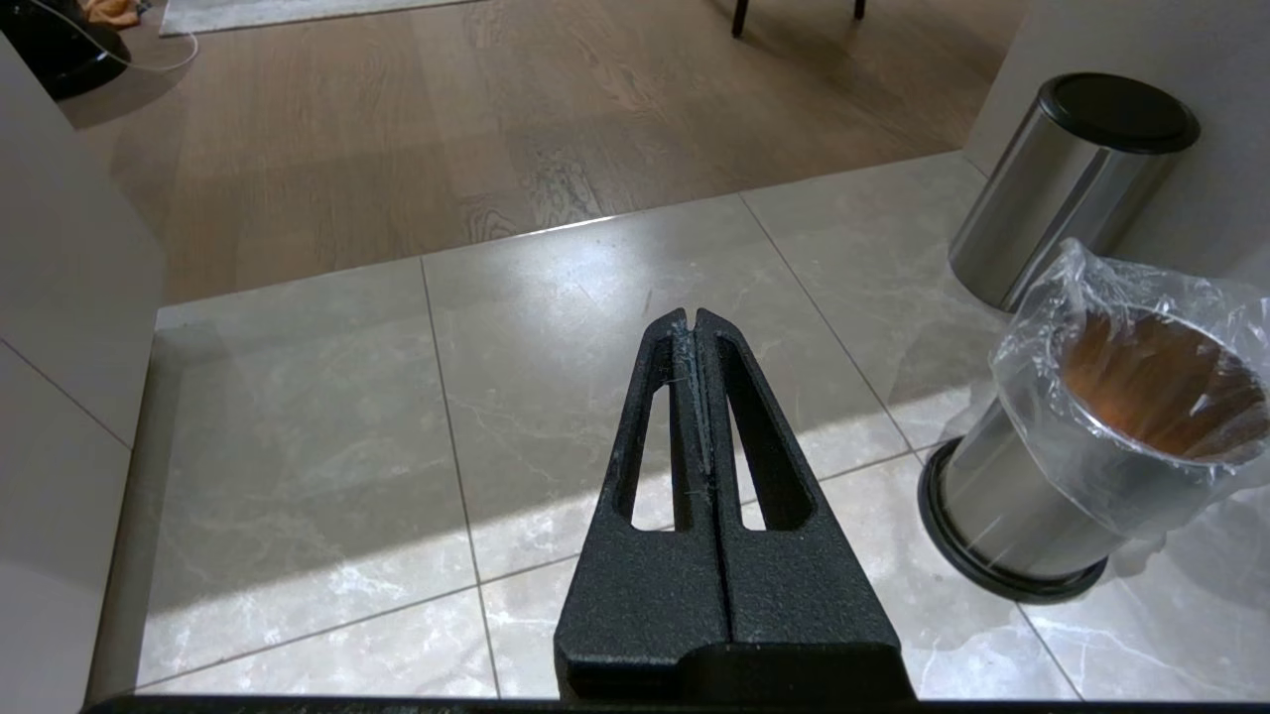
<question>I need the width of the bin at (1104, 132).
A: 21 centimeters
B: 37 centimeters</question>
<answer>A</answer>
<question>How far into the scene is the bin at (1104, 132), counting from the camera?
A: 42 centimeters
B: 10 centimeters
C: 21 centimeters
D: 85 centimeters</question>
<answer>D</answer>
